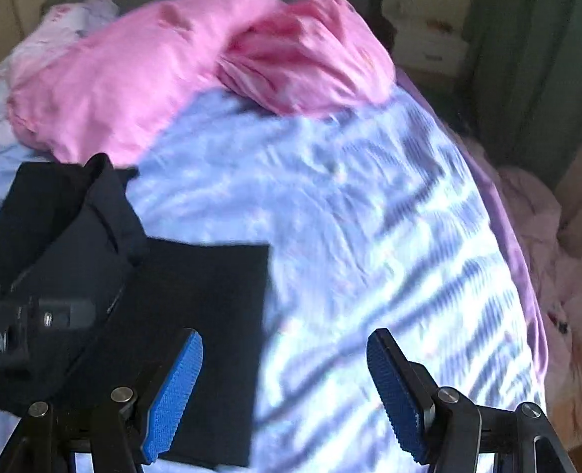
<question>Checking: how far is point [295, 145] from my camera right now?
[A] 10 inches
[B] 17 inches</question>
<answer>[B]</answer>
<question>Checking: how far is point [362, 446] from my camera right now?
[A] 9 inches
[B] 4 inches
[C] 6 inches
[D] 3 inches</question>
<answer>[A]</answer>
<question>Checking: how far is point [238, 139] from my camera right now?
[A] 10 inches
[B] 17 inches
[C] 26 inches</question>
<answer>[B]</answer>
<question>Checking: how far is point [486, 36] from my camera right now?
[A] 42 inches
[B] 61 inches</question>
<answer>[A]</answer>
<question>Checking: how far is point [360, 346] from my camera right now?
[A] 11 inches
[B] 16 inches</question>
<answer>[A]</answer>
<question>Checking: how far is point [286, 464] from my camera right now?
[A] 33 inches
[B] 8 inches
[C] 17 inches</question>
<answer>[B]</answer>
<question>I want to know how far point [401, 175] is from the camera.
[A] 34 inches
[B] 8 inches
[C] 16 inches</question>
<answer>[C]</answer>
